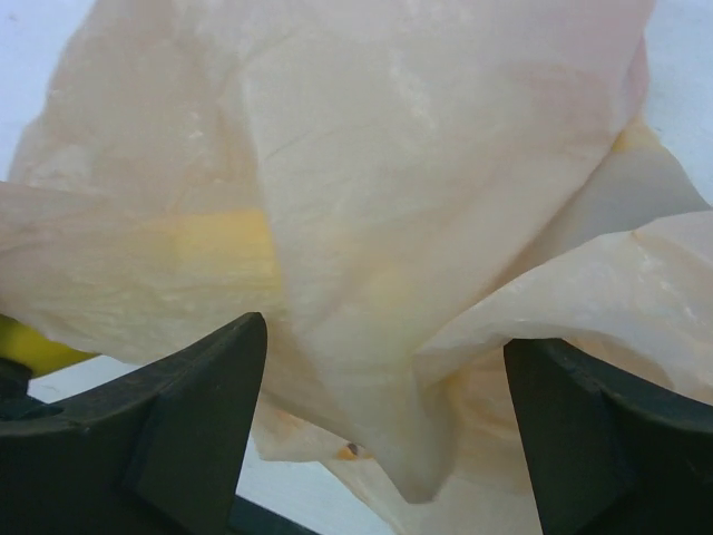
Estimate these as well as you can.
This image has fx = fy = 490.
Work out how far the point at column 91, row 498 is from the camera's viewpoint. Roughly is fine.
7 cm

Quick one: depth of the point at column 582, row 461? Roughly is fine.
9 cm

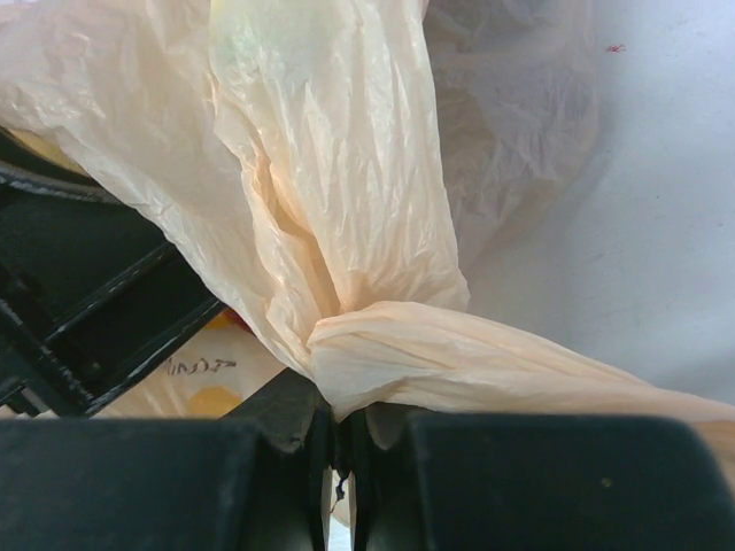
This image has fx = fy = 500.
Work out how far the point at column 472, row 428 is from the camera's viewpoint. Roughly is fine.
3 cm

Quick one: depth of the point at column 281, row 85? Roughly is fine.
11 cm

